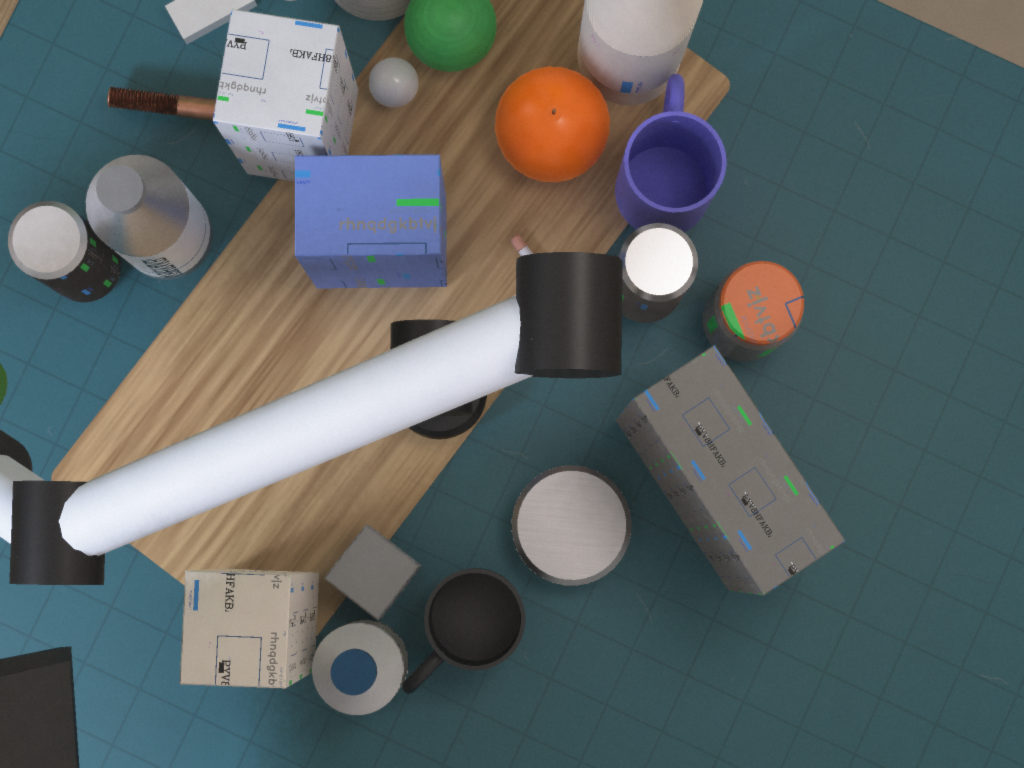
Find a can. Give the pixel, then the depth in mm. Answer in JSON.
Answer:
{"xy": [656, 271], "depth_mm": 1393}

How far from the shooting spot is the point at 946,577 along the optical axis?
151.0cm

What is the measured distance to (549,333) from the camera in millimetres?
1013

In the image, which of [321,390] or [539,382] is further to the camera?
[539,382]

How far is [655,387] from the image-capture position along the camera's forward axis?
1317 millimetres

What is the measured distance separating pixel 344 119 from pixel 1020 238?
501 millimetres

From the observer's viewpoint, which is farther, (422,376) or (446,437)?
(446,437)

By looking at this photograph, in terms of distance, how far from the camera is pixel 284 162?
1.456 meters

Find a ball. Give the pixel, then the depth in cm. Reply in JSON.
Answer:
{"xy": [393, 82], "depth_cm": 149.9}

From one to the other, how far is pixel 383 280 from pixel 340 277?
0.034 meters

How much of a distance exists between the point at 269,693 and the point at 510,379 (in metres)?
0.538

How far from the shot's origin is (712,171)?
1.479 metres

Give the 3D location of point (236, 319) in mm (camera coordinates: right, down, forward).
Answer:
(-200, -47, 1520)

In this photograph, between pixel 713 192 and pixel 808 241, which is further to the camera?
pixel 808 241

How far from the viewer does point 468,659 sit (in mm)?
1499

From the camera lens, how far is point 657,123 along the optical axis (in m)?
1.438

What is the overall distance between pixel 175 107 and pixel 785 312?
1.522 feet

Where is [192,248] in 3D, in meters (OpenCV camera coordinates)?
(-0.224, -0.095, 1.467)

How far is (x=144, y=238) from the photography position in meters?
1.380
